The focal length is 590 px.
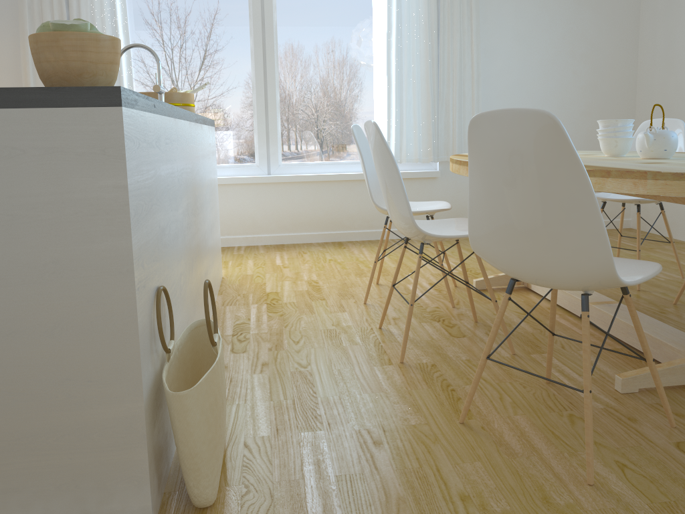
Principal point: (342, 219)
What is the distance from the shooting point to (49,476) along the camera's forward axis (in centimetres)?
124

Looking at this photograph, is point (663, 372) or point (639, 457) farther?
point (663, 372)

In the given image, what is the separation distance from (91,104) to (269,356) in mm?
1391

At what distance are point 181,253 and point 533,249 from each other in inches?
42.5

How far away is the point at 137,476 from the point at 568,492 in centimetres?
98

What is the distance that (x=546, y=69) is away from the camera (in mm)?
4807

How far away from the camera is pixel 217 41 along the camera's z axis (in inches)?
178

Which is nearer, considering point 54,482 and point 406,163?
point 54,482

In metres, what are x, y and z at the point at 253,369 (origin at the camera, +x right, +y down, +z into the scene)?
(-0.33, 0.55, 2.18)

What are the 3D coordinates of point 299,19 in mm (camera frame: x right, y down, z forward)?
(-334, -1550, 4577)

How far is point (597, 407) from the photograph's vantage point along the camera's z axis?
5.96ft

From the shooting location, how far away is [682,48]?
438 centimetres

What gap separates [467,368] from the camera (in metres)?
2.14

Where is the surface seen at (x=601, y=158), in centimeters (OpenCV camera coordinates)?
(105, -25, 240)

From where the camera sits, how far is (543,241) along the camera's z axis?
57.4 inches

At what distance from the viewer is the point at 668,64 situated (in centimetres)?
454

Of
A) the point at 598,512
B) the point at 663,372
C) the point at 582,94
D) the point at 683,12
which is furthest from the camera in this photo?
the point at 582,94

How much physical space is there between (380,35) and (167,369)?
149 inches

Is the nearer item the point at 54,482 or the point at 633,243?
the point at 54,482

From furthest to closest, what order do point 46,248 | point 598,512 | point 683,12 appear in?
point 683,12 > point 598,512 > point 46,248

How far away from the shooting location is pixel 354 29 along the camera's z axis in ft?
15.2

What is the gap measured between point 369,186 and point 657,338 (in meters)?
1.40

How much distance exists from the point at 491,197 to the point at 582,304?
1.16 feet
